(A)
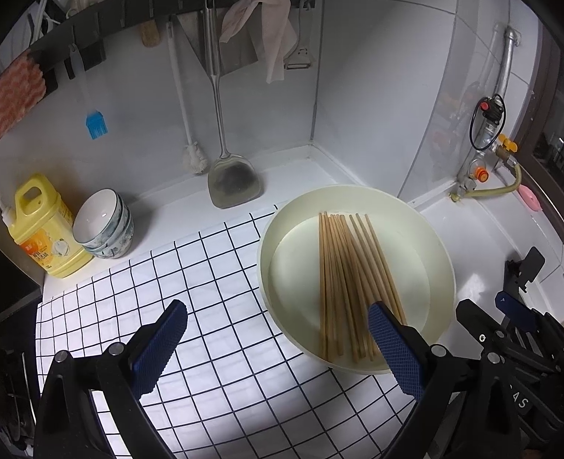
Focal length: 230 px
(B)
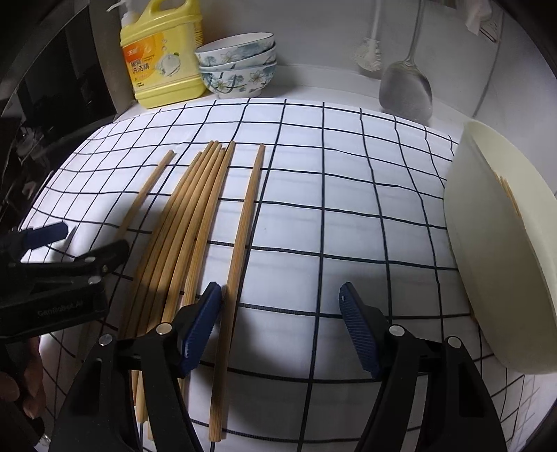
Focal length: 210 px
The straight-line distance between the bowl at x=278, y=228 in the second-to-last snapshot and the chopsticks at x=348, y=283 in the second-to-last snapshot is 13.0 cm.
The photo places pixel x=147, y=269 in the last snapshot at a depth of 12.4 cm.
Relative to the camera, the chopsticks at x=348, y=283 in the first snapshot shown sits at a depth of 30.7 cm.
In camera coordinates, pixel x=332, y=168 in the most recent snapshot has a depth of 18.1 cm.
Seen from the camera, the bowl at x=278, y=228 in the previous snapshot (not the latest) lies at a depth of 33.2 cm.
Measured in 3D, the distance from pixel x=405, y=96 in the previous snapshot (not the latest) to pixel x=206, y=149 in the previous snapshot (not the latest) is 36.3 cm.
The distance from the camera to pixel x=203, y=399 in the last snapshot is 8.7 cm.
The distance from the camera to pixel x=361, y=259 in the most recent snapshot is 13.4 cm.
